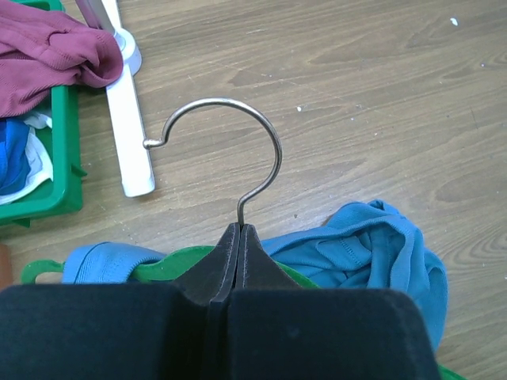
<question>With respect to the gripper, is the teal cloth seen at column 368, row 245 located on the left or on the right?</question>
<answer>right</answer>
<question>How far forward must the end effector still travel before its fingertips draw level with the teal cloth seen at column 368, row 245?</question>
<answer>about 3 in</answer>
